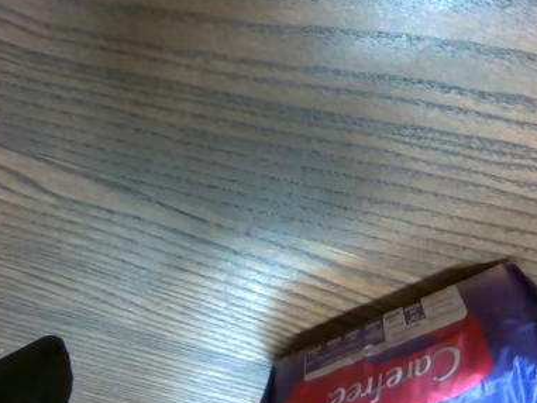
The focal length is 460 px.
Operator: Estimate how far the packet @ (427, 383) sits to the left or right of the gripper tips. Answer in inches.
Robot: 1.8 in right
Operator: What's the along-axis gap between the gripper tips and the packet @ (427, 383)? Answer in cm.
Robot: ~4.9 cm
